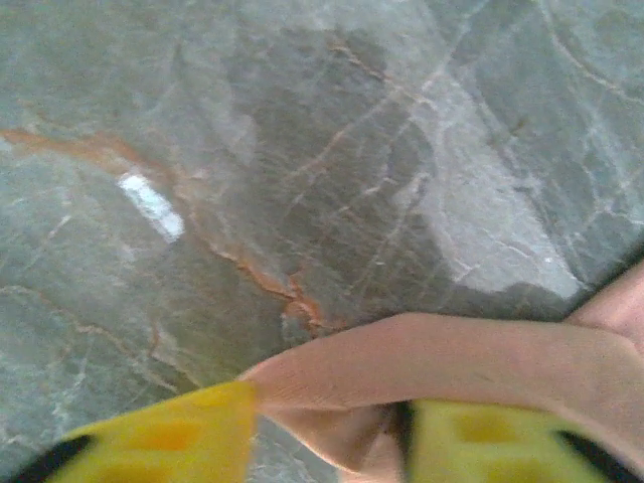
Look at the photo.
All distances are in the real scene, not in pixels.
**Question:** Determine the distance from the point at (628, 93) to the point at (221, 45). A rough figure will do.
**Answer:** about 76 millimetres

**Question:** Determine the distance from the point at (530, 37) to the point at (492, 295). A rough figure will do.
**Answer:** about 52 millimetres

**Question:** Determine the distance from the point at (376, 349) to the point at (229, 407). A rough figure will do.
**Answer:** about 32 millimetres

**Question:** Depth to the point at (376, 349), please. A rough figure will do.
**Answer:** about 84 millimetres

**Question:** I'd like the distance from the camera to the point at (221, 45). A rough figure will do.
**Answer:** about 70 millimetres

**Question:** distance from camera to the point at (621, 194)? A rough figure will do.
**Answer:** about 81 millimetres

**Question:** Please tell me the depth of the point at (229, 407) as seen from the camera. A rough figure will do.
**Answer:** about 76 millimetres

**Question:** How far into the scene is the point at (628, 93), counting from the camera? A rough figure will do.
**Answer:** about 74 millimetres

